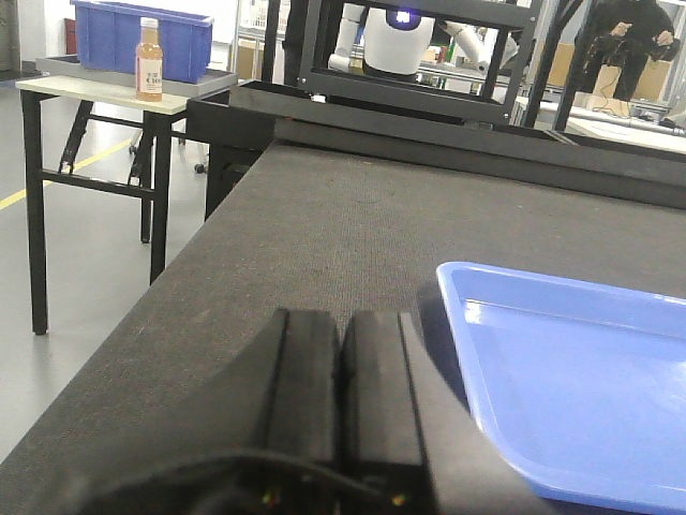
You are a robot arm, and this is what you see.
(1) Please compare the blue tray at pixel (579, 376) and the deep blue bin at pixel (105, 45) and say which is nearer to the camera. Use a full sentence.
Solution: Depth-wise, of the blue tray at pixel (579, 376) and the deep blue bin at pixel (105, 45), the nearer is the blue tray.
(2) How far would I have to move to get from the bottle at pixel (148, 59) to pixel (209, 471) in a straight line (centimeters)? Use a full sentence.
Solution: The estimated distance from pixel (209, 471) to the bottle at pixel (148, 59) is 134.8 centimetres.
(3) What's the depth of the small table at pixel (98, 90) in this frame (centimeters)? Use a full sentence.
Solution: The camera sees the small table at pixel (98, 90) at a depth of 134.6 centimetres.
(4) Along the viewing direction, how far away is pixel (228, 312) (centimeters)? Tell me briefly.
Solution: The range from the camera to pixel (228, 312) is 41.9 centimetres.
